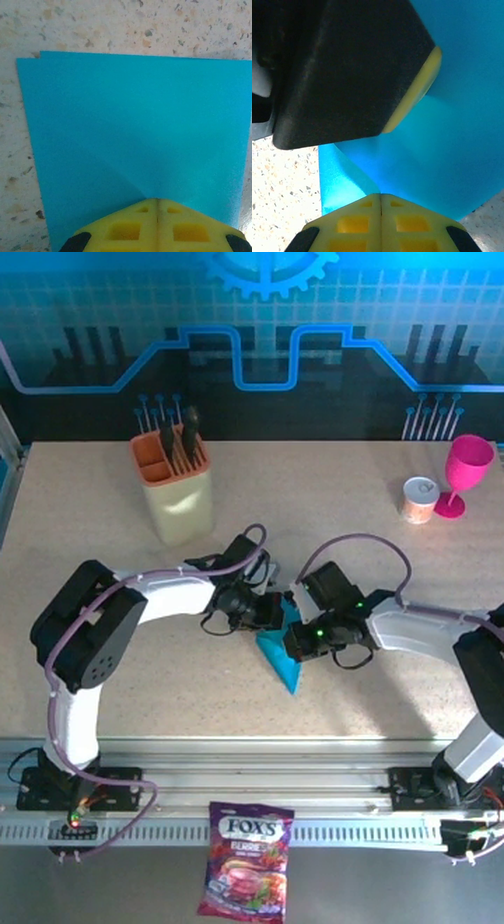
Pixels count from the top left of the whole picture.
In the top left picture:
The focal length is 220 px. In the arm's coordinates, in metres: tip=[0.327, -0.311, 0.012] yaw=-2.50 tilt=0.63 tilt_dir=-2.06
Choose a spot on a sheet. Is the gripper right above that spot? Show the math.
Sheet: at (138, 116)
Where the gripper would land: (154, 208)
Offset right in the picture ~ -0.008 m
Offset up in the picture ~ 0.042 m
Picture right, in the arm's axes = (cos(yaw), sin(yaw)) = (cos(-2.50), sin(-2.50)) = (-0.801, -0.598)
Picture up, in the arm's axes = (-sin(yaw), cos(yaw)) = (0.598, -0.801)
Move = offset right * picture right + offset up * picture up = -0.008 * (-0.801, -0.598) + 0.042 * (0.598, -0.801) = (0.032, -0.029) m
New position = tip + move = (0.327, -0.311) + (0.032, -0.029) = (0.359, -0.340) m
Length of the move = sqrt(0.032**2 + (-0.029)**2) = 0.043 m
Lined up (within 0.02 m)? 0.043 >= 0.02, so no
